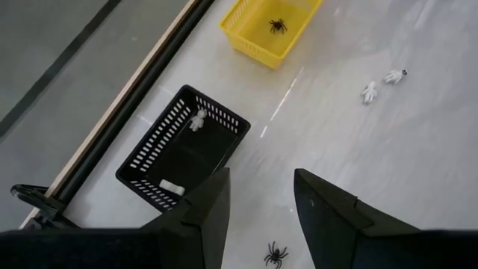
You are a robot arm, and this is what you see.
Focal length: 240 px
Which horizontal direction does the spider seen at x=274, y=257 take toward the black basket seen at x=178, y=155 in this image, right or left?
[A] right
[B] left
[B] left
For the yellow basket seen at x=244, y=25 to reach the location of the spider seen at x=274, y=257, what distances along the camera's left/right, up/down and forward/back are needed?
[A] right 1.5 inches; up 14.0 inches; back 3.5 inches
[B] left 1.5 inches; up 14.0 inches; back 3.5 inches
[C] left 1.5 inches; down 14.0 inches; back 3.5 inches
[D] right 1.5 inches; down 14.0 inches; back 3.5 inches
[D] right 1.5 inches; down 14.0 inches; back 3.5 inches
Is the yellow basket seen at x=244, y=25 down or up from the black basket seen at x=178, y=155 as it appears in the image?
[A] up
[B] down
[A] up
